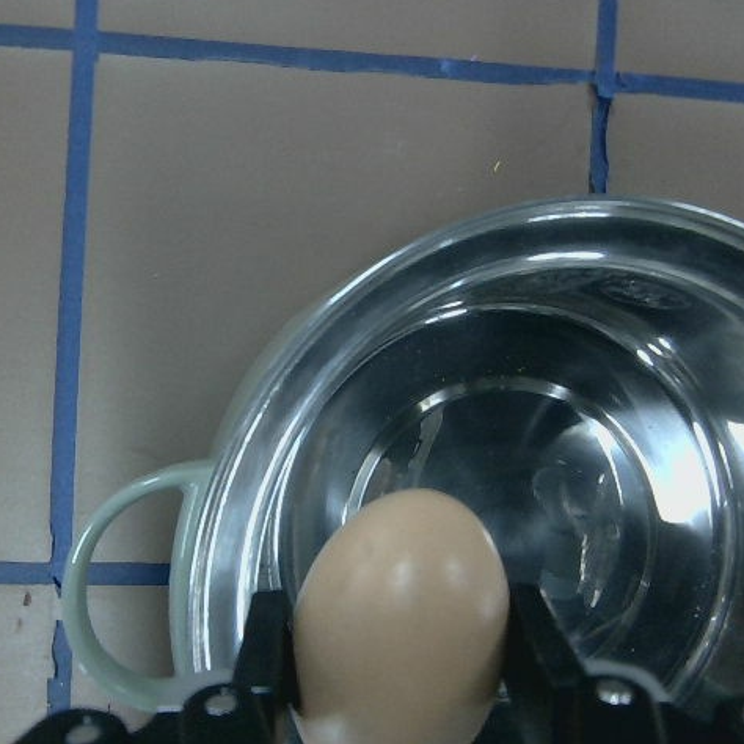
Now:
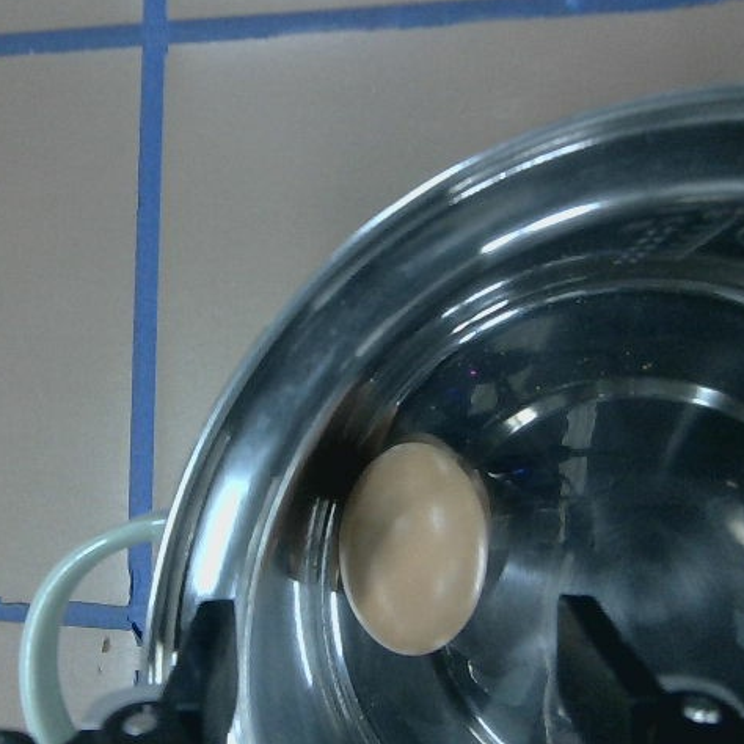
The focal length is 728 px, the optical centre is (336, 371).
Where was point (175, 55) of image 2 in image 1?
[104, 64]
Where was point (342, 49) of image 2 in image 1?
[259, 80]
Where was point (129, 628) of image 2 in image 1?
[50, 582]
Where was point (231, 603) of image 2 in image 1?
moved
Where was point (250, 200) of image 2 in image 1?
[173, 202]
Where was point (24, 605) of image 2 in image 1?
out of view
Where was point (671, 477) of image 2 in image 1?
[511, 441]
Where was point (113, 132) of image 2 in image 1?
[41, 127]
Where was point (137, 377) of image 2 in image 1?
[61, 355]
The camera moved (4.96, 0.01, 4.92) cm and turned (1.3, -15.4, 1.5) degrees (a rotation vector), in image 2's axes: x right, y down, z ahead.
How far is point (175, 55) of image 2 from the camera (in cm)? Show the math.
In image 1: (104, 64)
Lens distortion: small
With the camera's turn undone = (104, 64) rotated by (-1.3, 15.4, -1.5) degrees = (301, 101)
Parallax in x = 301 - 175 = 126 px
Pixels from centre = 301 - 336 = -35 px
Depth = (focal length · move right - pixels from centre · move ahead) / parallax = (728 · 4.96 - (-35) · 4.92) / 126 = (3610.88 - (-172.2)) / 126 = 3783.08 / 126 = 30.0 cm
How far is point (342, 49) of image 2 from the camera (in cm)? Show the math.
In image 1: (259, 80)
Lens distortion: small
With the camera's turn undone = (259, 80) rotated by (-1.3, 15.4, -1.5) degrees = (448, 97)
Parallax in x = 448 - 342 = 106 px
Pixels from centre = 448 - 336 = 112 px
Depth = (focal length · move right - pixels from centre · move ahead) / parallax = (728 · 4.96 - 112 · 4.92) / 106 = (3610.88 - 551.04) / 106 = 3059.84 / 106 = 28.9 cm
